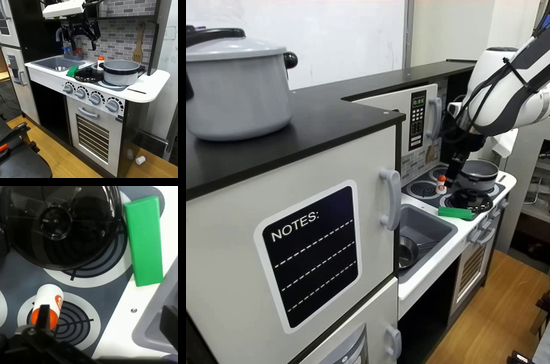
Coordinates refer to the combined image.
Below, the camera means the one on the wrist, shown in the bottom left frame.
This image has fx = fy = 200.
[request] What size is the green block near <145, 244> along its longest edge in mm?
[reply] 91 mm
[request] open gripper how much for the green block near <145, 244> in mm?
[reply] 30 mm
